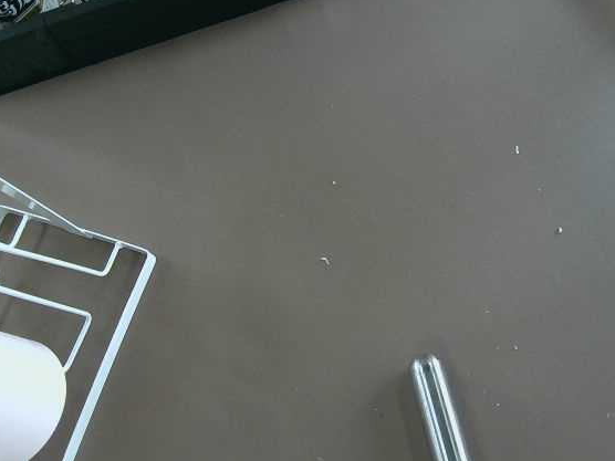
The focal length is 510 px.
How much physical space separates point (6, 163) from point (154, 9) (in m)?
0.175

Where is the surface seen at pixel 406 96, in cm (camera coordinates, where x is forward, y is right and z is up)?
(42.6, 8.2, 11.0)

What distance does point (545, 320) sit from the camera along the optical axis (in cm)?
36.4

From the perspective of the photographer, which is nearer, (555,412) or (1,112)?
(555,412)

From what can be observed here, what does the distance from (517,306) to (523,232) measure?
0.188 ft

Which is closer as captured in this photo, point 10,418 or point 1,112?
point 10,418

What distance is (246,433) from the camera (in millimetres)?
350

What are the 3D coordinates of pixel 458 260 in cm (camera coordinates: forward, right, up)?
(38.1, 11.2, -2.2)

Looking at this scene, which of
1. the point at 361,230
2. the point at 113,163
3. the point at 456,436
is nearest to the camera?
the point at 456,436

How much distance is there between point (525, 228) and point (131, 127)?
0.325m

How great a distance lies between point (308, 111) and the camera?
427 millimetres

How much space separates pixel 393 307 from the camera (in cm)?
37.2

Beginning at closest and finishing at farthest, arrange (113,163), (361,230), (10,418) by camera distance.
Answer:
(10,418) → (361,230) → (113,163)

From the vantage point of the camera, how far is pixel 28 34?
0.409 m

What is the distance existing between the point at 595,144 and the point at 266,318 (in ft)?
0.956

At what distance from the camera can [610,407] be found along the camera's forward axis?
343 millimetres

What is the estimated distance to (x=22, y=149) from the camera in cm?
42.9

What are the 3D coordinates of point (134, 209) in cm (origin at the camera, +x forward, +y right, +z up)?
(40.7, -13.6, 1.6)

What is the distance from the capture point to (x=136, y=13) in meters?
0.425

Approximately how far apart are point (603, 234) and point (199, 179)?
312 mm

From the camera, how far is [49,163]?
0.424 metres

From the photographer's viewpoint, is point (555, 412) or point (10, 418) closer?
point (10, 418)

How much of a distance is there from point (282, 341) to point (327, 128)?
0.174 m
